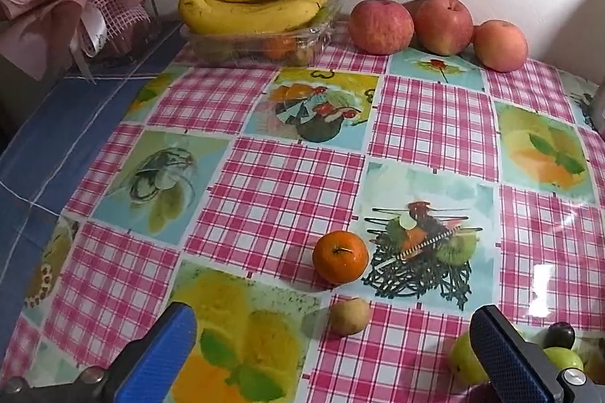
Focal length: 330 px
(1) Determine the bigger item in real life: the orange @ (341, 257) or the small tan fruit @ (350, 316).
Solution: the orange
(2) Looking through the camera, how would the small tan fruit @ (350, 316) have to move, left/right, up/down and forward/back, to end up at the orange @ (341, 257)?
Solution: left 0.5 cm, then up 3.5 cm, then forward 1.2 cm
